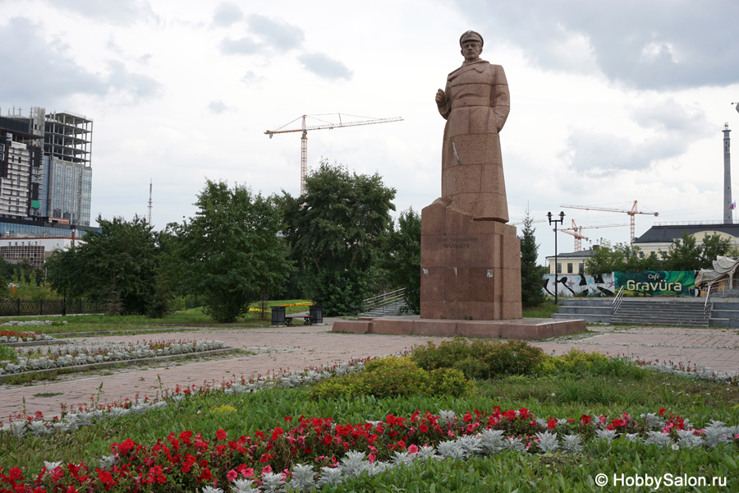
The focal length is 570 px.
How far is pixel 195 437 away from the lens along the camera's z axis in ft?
12.4

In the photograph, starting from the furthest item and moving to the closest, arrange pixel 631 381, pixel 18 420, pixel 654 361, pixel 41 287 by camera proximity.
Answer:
pixel 41 287 > pixel 654 361 > pixel 631 381 > pixel 18 420

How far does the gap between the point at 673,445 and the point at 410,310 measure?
23988mm

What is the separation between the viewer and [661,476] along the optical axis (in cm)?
326

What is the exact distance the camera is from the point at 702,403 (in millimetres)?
5383

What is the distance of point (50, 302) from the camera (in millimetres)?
32812

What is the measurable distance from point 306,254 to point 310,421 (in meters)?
27.1

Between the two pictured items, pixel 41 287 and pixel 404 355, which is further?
pixel 41 287

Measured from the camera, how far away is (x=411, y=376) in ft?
19.7

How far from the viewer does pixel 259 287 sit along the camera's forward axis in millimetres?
21859

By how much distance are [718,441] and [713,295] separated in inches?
1137

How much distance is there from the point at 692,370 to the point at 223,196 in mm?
18722

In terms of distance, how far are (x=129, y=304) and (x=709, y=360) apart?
26.3 metres

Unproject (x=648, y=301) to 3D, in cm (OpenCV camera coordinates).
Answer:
(1346, 268, 2731)

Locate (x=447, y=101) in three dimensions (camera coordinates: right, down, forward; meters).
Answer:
(2.35, -4.39, 17.14)

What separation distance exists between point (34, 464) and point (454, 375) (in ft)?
12.8

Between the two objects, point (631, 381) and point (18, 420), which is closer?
point (18, 420)

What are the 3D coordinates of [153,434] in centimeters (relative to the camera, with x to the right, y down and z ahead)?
(-170, 148, 446)

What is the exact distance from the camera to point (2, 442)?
4395mm

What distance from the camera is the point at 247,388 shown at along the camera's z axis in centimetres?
658

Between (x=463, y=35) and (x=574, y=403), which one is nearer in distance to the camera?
(x=574, y=403)

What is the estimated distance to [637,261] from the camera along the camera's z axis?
46.7 metres

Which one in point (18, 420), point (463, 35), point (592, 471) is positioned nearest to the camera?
point (592, 471)
